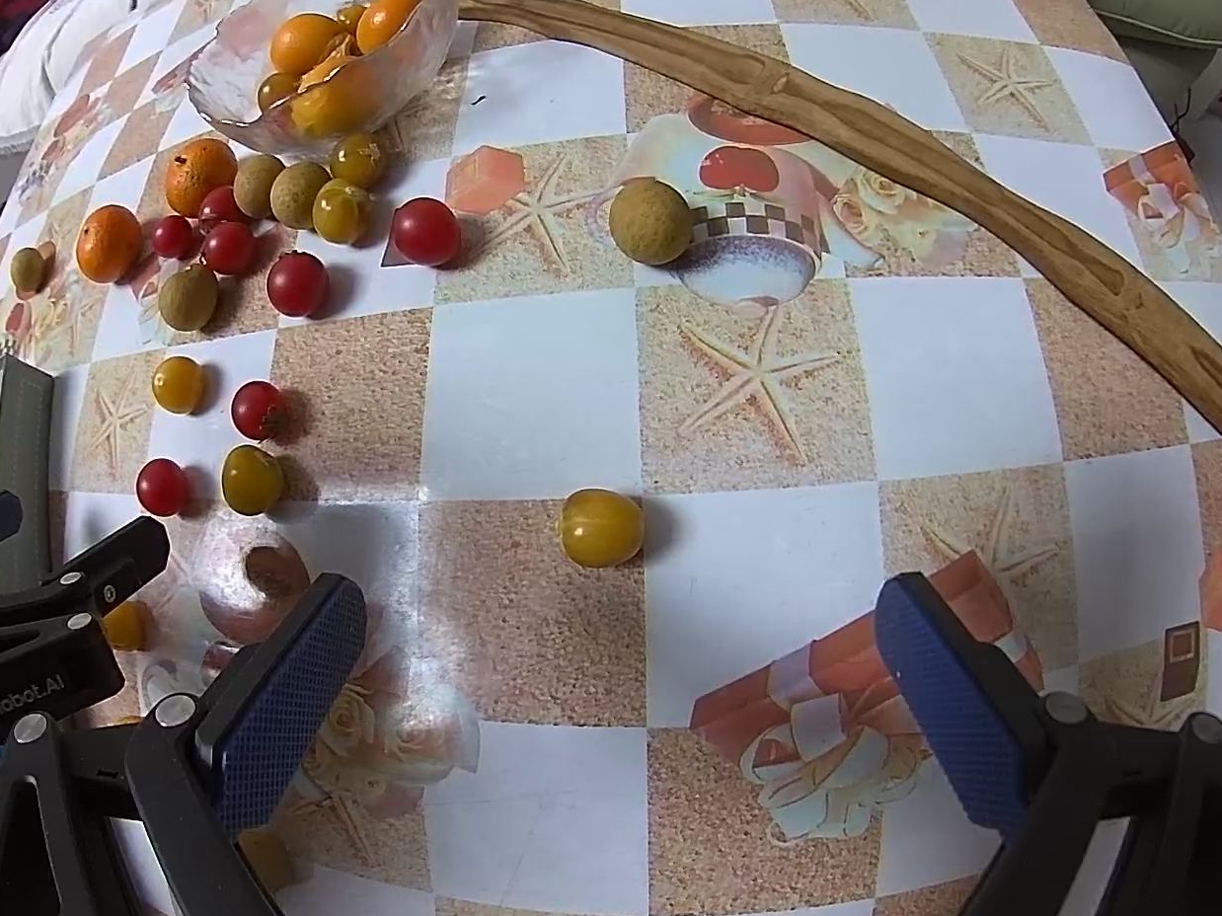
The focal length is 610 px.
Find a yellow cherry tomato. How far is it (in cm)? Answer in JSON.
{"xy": [602, 523], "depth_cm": 14.7}
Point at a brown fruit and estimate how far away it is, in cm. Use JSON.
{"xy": [190, 296], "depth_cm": 18.9}
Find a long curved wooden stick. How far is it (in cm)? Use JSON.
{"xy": [761, 86], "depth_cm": 19.3}
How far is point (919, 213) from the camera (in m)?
0.18
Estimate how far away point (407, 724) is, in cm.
15.4
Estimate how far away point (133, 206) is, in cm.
24.0
